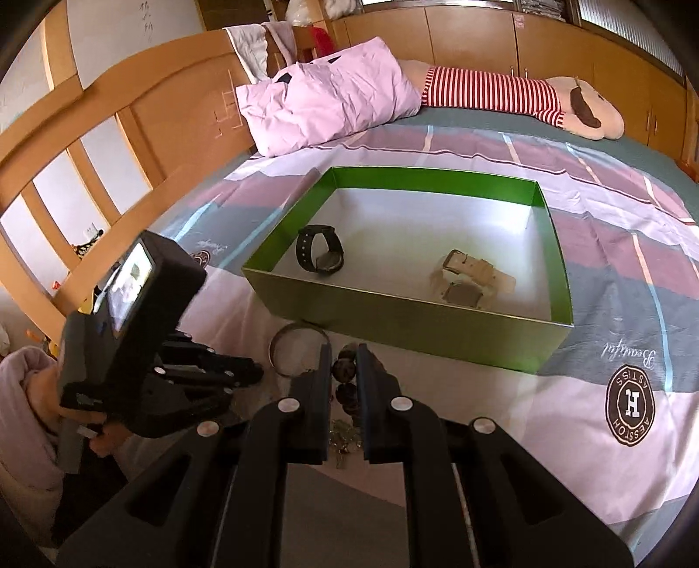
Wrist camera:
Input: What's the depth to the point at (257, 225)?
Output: Roughly 0.422 meters.
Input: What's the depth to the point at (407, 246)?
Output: Roughly 0.310 meters.
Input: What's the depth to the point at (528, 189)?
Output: Roughly 0.247 meters.
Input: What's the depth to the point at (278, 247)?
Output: Roughly 0.281 meters.
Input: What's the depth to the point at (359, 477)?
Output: Roughly 0.159 meters.
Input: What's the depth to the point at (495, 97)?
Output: Roughly 0.658 meters.
